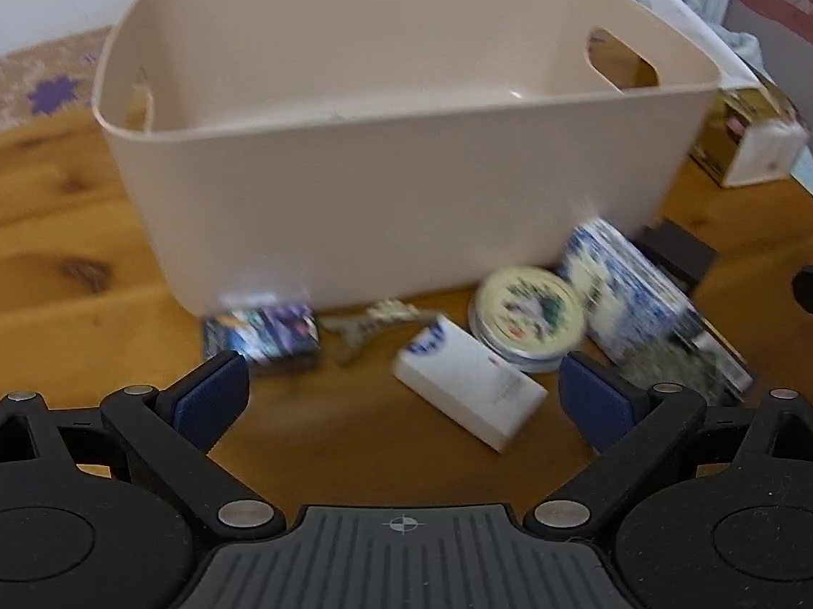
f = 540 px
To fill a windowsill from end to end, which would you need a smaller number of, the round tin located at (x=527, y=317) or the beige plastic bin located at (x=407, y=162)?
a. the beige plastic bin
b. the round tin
a.
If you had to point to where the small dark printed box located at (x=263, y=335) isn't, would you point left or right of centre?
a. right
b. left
a.
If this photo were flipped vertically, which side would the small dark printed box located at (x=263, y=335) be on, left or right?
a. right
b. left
b.
